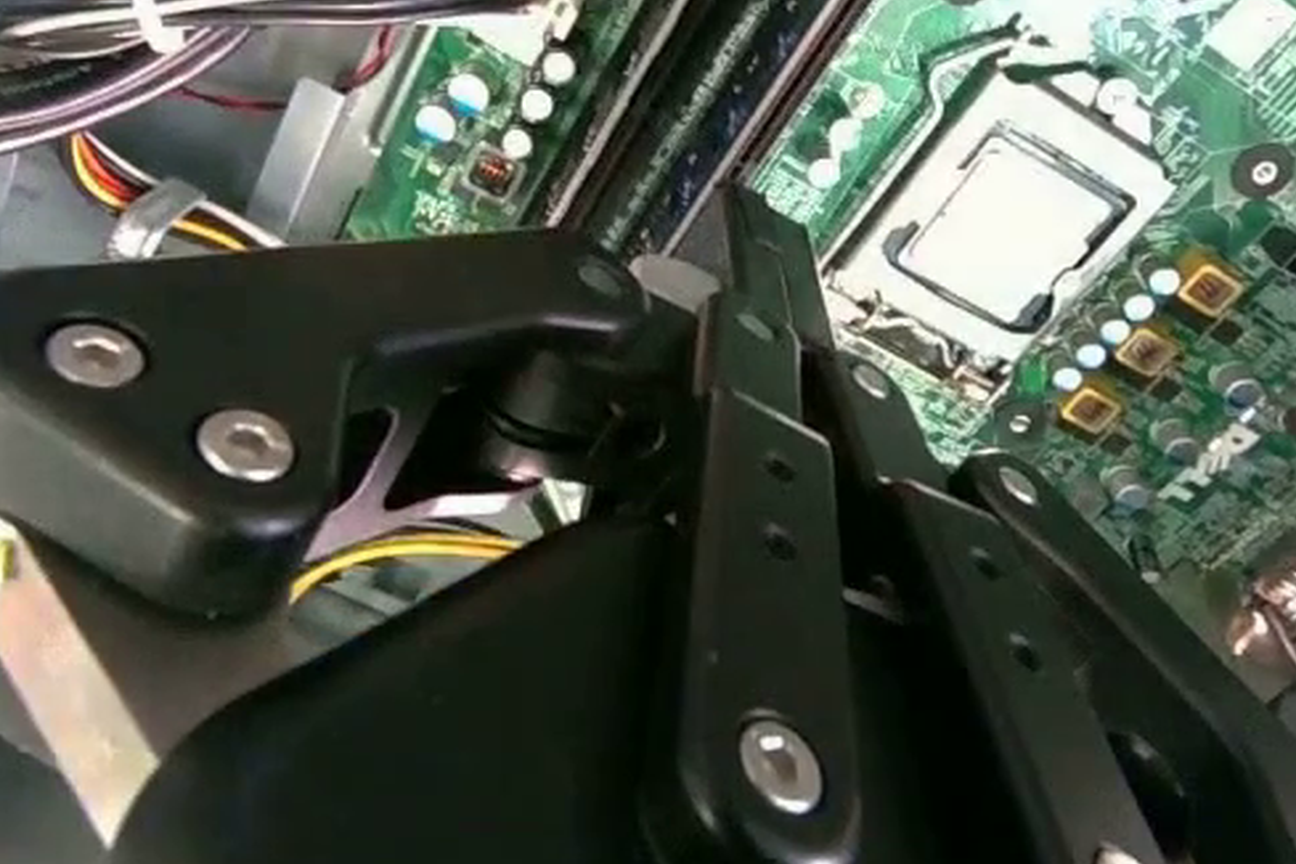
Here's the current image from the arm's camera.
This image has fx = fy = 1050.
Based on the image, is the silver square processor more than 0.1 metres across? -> no
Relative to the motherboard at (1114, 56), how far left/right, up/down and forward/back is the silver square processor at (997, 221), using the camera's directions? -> left by 0.018 metres, down by 0.030 metres, forward by 0.014 metres
